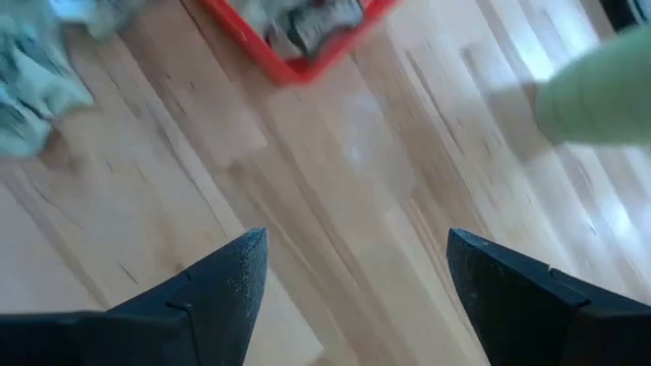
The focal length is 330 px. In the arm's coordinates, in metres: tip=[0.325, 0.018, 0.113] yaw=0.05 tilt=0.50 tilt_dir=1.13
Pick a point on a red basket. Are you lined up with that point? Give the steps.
Red basket: pixel (295, 75)
Where the gripper would land: (300, 224)
Gap right in the picture ~ -0.014 m
Gap up in the picture ~ 0.082 m
Picture right, in the arm's axes = (cos(yaw), sin(yaw)) = (cos(0.05), sin(0.05)) = (0.999, 0.050)
Picture up, in the arm's axes = (-sin(yaw), cos(yaw)) = (-0.050, 0.999)
Move = gap right * picture right + gap up * picture up = -0.014 * (0.999, 0.050) + 0.082 * (-0.050, 0.999) = (-0.018, 0.081) m
New position = tip + move = (0.325, 0.018) + (-0.018, 0.081) = (0.307, 0.099) m
Distance to move = sqrt((-0.018)**2 + 0.081**2) = 0.083 m
Lined up (within 0.02 m)? 0.083 >= 0.02, so no
